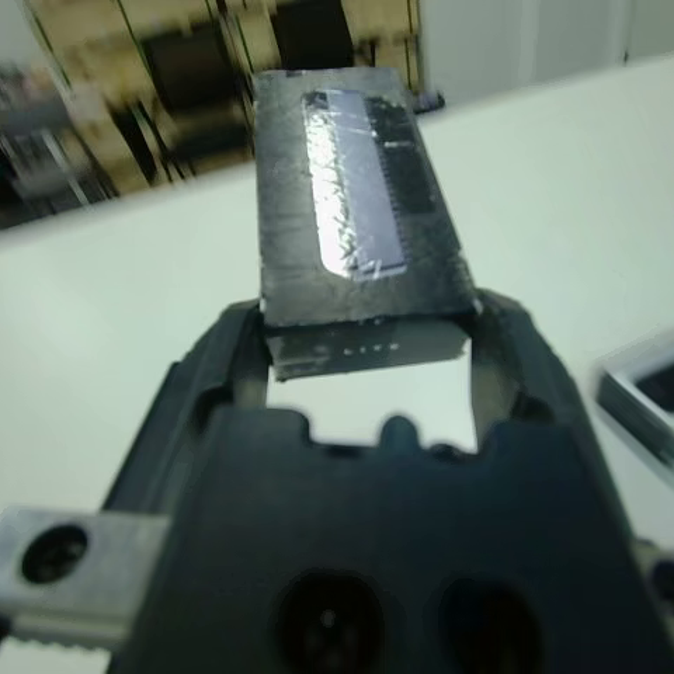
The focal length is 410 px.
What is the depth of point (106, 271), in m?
0.465
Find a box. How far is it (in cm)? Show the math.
Location: (367, 281)
Endpoints: (260, 227), (446, 208)
Apparent span = sqrt((446 - 260)**2 + (227 - 208)**2) = 187 px
True span ~ 5.1 cm
Depth = focal length * true span / apparent span = 410 * 5.1 / 187 = 11.2 cm
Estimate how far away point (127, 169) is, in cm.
249.1
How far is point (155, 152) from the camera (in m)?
2.255
